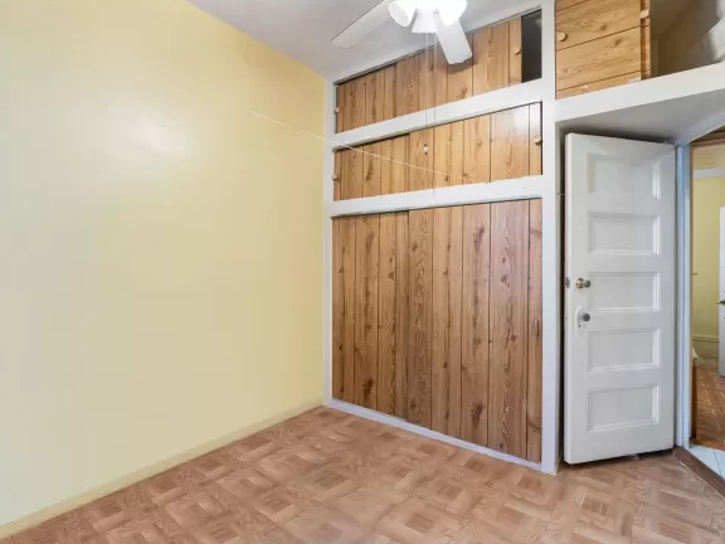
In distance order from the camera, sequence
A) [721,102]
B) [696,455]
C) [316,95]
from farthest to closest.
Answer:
[316,95] > [696,455] > [721,102]

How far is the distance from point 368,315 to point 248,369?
0.93 metres

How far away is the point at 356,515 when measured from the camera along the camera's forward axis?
1.71 m

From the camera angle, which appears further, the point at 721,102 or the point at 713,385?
the point at 713,385

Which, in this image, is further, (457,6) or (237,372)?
(237,372)

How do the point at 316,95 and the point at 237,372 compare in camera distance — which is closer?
the point at 237,372

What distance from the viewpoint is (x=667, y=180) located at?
6.87 feet

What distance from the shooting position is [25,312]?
1.72 m

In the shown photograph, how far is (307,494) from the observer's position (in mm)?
1889

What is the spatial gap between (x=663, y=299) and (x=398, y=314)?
1647 millimetres

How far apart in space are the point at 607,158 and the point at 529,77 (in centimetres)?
70

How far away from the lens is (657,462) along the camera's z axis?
2.04m

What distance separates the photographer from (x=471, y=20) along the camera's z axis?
2193 millimetres

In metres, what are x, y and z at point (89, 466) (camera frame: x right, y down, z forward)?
(-1.34, 0.96, 1.87)

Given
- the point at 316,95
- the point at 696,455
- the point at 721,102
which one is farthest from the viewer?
the point at 316,95

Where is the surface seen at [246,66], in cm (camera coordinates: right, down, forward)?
(-77, -138, 249)

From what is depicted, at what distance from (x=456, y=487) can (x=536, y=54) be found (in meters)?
2.60

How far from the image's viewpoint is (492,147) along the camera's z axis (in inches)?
86.4

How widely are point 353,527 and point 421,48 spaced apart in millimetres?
2832

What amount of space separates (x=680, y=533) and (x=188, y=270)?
9.07 ft

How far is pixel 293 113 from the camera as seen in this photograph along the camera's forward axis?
9.17 ft

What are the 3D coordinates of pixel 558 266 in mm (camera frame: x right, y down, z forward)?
(1112, -32, 2004)

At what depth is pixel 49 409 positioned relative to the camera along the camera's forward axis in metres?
1.77
